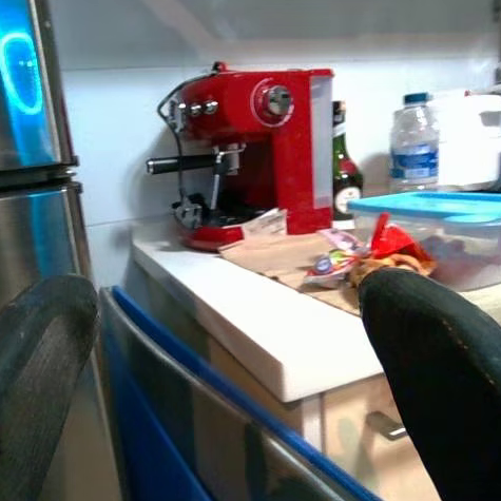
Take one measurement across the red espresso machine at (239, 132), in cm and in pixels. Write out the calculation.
True span: about 24.5 cm
Opposite edges: (239, 239), (240, 72)
Span in the image = sqrt((240 - 239)^2 + (239 - 72)^2) = 167 px
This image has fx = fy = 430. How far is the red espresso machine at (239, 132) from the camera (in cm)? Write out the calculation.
Distance = focal length * true span / span in the image = 430 * 24.5 / 167 = 63.1 cm
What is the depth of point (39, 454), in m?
0.072
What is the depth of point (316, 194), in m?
0.695
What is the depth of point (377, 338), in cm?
9.5
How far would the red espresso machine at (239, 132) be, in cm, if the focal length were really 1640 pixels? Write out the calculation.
Distance = focal length * true span / span in the image = 1640 * 24.5 / 167 = 240.6 cm
